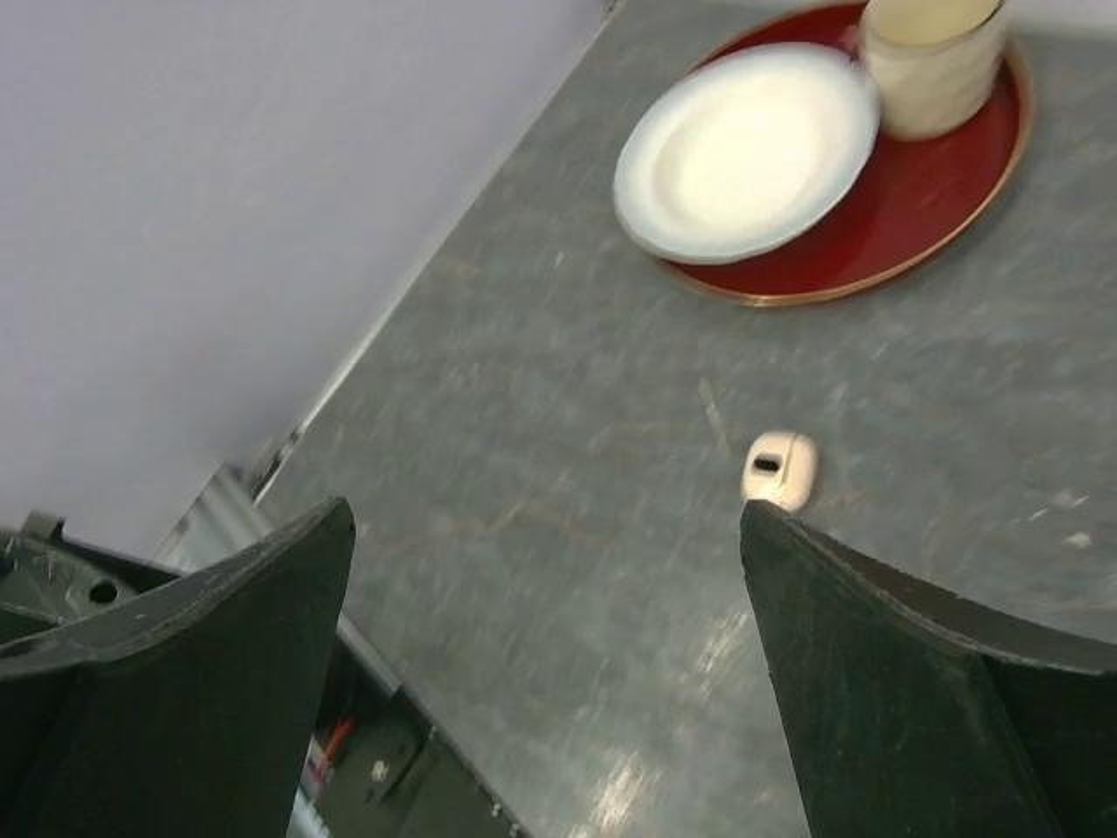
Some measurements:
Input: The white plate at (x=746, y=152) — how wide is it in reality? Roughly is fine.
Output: roughly 21cm
